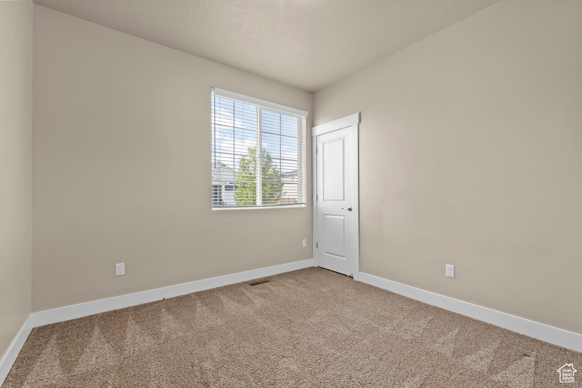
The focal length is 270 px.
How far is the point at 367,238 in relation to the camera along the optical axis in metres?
3.41

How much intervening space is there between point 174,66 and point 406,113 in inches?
103

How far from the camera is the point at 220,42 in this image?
9.34 feet

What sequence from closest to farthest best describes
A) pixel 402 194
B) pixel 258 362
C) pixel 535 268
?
pixel 258 362 < pixel 535 268 < pixel 402 194

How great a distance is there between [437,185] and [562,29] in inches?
56.4

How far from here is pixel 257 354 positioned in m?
1.84

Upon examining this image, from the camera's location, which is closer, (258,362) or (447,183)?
(258,362)

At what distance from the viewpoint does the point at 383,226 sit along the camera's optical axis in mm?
3219

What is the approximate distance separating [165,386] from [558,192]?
292 cm

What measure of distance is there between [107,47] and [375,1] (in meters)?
2.51

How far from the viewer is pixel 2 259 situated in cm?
161

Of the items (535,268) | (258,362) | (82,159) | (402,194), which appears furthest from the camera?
(402,194)

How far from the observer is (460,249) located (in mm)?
2547

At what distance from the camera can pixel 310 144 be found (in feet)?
13.9

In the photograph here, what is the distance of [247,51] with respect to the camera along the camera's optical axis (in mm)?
3008

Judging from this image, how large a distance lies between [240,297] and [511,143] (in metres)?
2.88

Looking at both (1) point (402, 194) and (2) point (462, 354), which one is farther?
(1) point (402, 194)

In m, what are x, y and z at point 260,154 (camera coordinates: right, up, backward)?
(-0.42, 0.54, -3.70)

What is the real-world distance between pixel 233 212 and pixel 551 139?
3080mm

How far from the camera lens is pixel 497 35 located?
228 cm

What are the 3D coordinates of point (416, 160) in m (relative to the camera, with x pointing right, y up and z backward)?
(1.34, 0.36, -2.90)

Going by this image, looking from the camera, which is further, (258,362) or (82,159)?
(82,159)

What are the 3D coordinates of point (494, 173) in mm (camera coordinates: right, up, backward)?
(1740, 175, -2322)
